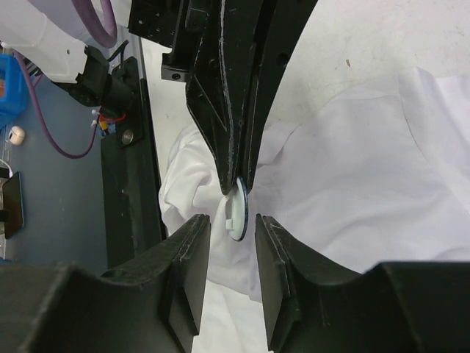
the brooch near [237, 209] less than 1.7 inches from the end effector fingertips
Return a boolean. true
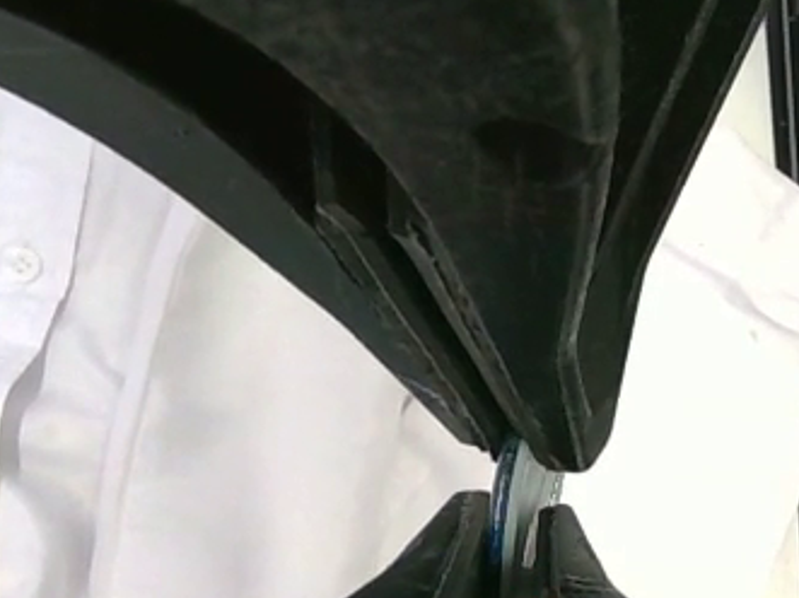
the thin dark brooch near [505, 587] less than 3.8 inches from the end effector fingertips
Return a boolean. true
